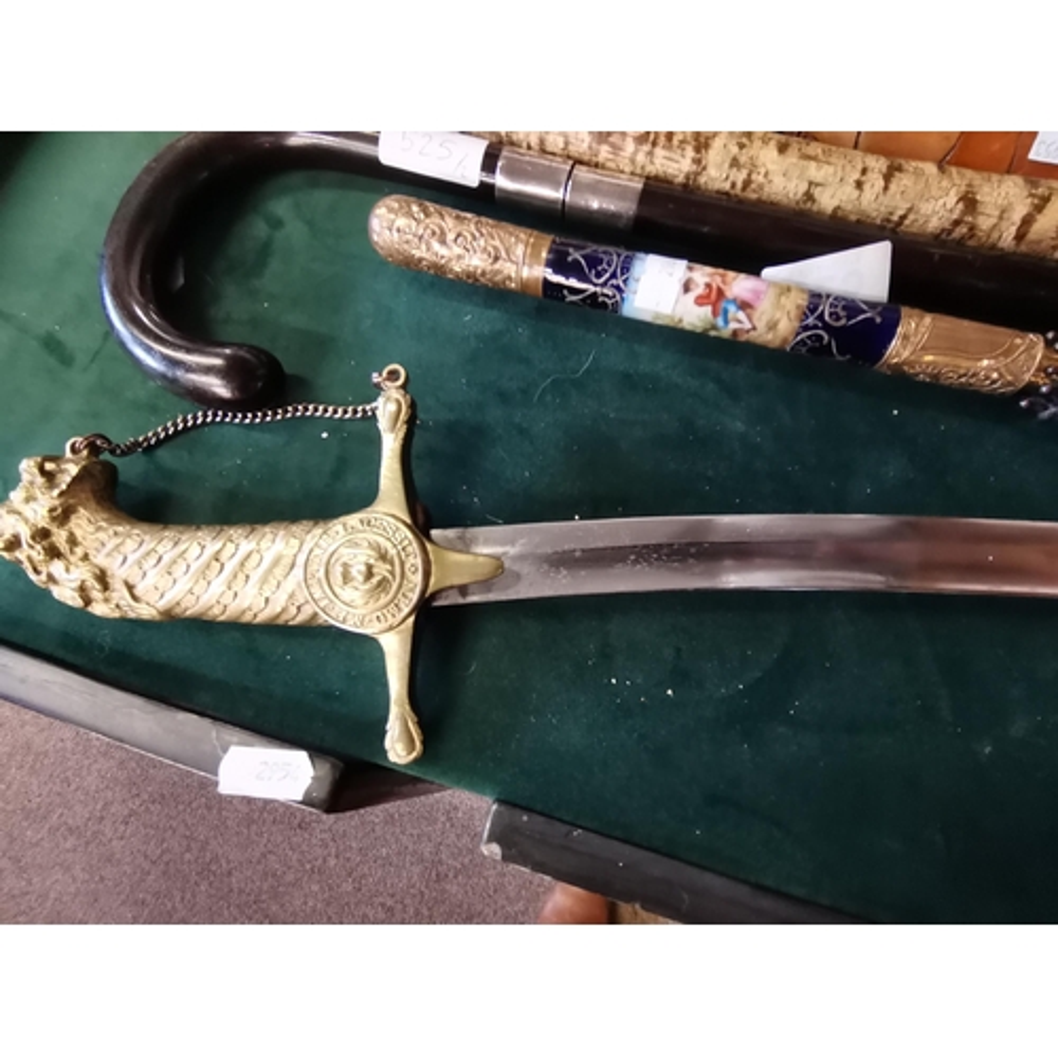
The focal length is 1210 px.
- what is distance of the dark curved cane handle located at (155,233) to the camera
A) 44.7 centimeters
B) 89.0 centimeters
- A) 44.7 centimeters
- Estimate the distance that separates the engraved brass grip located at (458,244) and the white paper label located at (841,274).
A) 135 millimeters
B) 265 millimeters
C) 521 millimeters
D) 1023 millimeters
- A) 135 millimeters
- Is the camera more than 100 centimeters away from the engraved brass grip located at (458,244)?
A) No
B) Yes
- A) No
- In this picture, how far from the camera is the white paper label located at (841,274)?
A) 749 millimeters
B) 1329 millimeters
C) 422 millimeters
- C) 422 millimeters
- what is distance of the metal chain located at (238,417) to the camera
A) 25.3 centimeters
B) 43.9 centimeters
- B) 43.9 centimeters
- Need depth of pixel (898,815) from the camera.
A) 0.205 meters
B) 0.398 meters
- B) 0.398 meters
